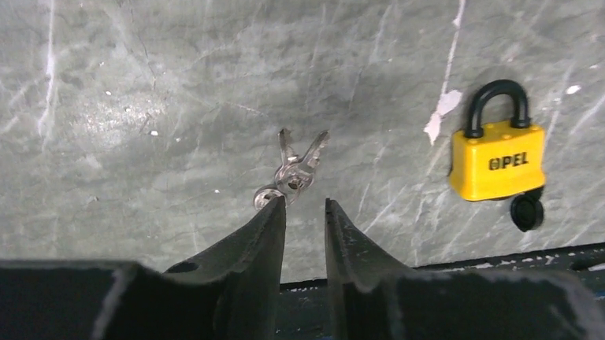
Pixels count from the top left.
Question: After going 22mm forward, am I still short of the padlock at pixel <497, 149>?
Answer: Yes

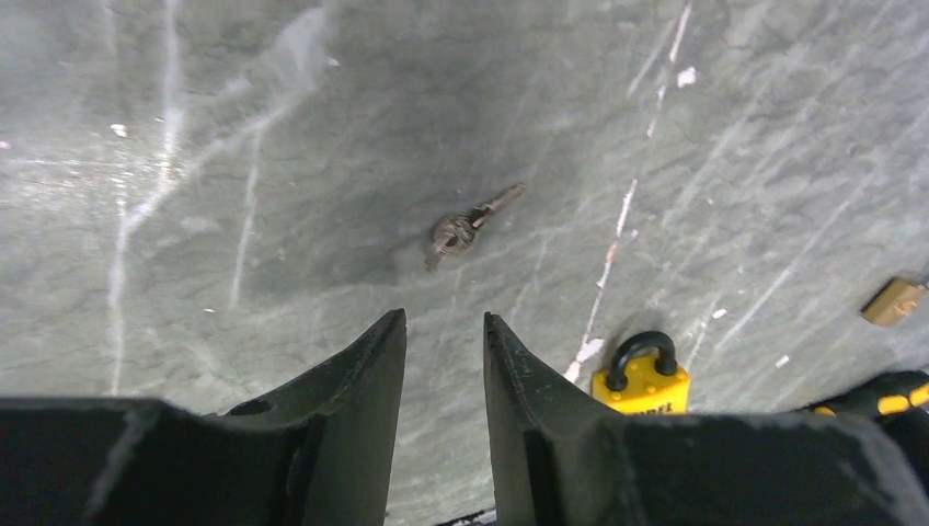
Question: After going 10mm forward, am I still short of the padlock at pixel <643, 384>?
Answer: Yes

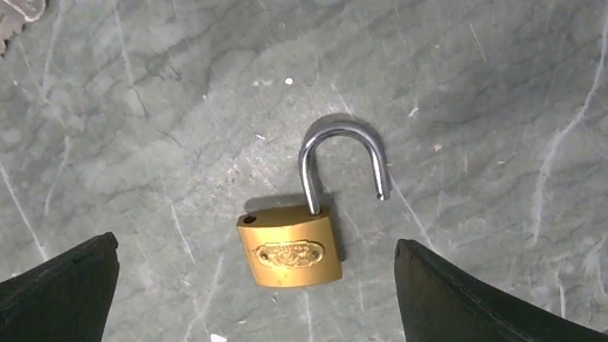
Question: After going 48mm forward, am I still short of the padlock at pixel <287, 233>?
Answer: No

